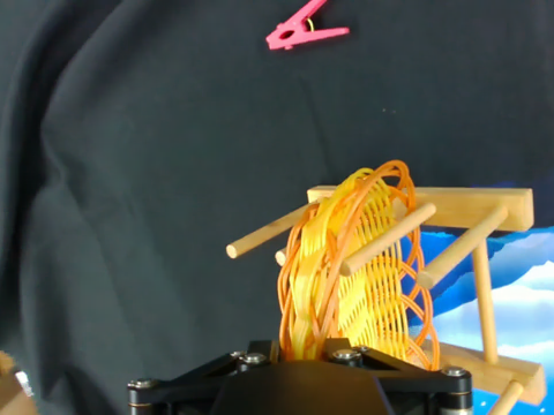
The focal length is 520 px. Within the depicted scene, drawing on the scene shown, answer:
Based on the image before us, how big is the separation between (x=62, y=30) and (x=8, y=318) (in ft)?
0.93

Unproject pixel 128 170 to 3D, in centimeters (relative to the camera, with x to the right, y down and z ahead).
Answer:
(-12.3, -3.1, 44.3)

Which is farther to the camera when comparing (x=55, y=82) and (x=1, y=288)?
(x=1, y=288)

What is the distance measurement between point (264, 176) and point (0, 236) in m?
0.25

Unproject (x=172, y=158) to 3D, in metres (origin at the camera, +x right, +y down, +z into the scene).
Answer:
(-0.084, -0.039, 0.426)

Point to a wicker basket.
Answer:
(359, 271)

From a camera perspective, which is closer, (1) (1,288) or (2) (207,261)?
(2) (207,261)

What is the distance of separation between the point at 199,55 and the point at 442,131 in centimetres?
18.5

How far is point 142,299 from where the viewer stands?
0.48 meters

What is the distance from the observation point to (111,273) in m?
0.48

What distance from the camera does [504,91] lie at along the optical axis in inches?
13.01

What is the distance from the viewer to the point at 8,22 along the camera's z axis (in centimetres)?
43.6

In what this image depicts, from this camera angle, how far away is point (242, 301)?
44.7 centimetres

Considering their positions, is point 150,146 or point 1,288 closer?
point 150,146

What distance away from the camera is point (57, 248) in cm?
49.0

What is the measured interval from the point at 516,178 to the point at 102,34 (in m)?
0.32

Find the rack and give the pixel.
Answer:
(484, 210)

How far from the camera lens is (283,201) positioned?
40.6 centimetres

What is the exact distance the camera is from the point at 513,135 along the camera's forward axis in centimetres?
33.7
